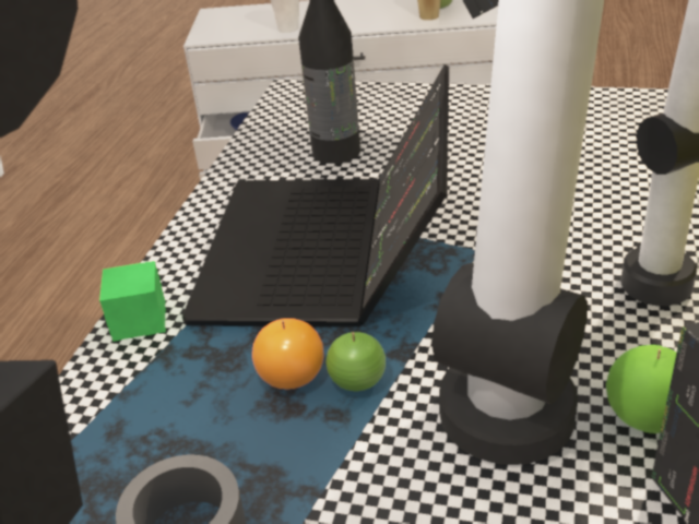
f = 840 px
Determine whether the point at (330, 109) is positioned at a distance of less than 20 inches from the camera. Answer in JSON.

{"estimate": false}

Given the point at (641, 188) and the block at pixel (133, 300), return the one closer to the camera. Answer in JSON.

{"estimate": "block at pixel (133, 300)"}

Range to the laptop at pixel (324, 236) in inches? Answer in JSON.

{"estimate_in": 42.4}

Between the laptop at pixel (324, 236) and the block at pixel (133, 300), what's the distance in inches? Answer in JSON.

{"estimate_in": 10.4}

